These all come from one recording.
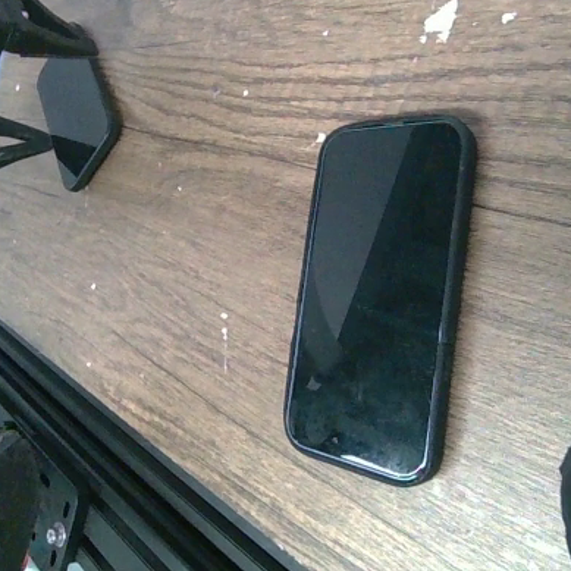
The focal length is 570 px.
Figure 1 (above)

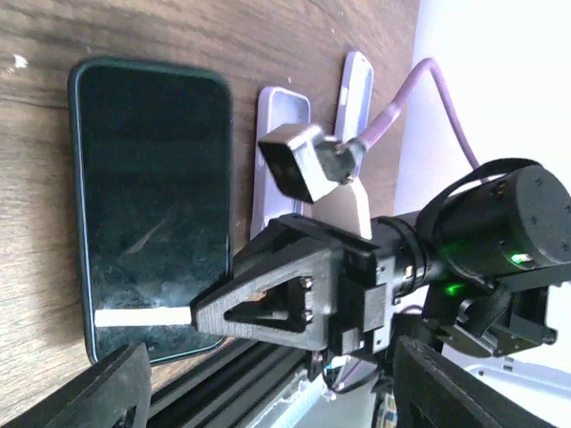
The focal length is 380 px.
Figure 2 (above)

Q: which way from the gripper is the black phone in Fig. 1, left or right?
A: right
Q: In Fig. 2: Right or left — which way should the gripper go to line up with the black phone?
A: left
